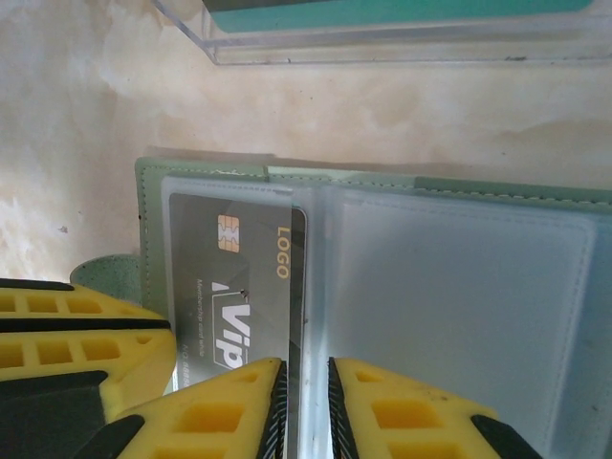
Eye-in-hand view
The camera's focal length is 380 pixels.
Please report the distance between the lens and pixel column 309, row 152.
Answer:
10.8 centimeters
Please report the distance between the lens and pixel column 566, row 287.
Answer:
7.6 centimeters
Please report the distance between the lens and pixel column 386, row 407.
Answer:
7.0 centimeters
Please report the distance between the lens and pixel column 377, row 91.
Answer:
9.6 centimeters
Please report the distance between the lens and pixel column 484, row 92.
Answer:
8.4 centimeters
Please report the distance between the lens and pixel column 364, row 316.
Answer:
9.8 centimeters
